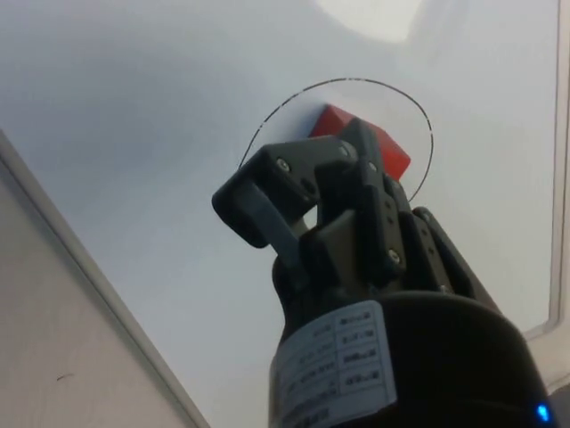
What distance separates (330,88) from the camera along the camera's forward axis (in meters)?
0.375

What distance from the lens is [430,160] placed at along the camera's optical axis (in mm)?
430

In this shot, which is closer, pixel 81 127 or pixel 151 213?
pixel 81 127

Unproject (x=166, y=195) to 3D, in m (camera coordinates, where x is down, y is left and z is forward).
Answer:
(-0.020, 0.086, 0.391)

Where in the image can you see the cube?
(392,152)

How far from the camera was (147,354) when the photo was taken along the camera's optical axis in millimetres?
472

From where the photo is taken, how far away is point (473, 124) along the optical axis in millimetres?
421

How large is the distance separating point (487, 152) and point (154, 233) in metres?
0.271

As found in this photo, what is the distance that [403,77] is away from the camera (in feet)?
1.258

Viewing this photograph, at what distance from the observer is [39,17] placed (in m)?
0.310

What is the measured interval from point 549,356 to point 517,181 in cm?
26.6

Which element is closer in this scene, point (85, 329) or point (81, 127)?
point (81, 127)

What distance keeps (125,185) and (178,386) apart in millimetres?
215

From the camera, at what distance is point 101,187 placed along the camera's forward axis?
0.376 metres

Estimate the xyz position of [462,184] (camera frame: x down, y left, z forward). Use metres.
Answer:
(-0.033, -0.146, 0.452)

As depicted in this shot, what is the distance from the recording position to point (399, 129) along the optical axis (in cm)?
40.7

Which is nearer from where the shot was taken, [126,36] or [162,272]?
[126,36]

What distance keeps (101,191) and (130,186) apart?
19 millimetres
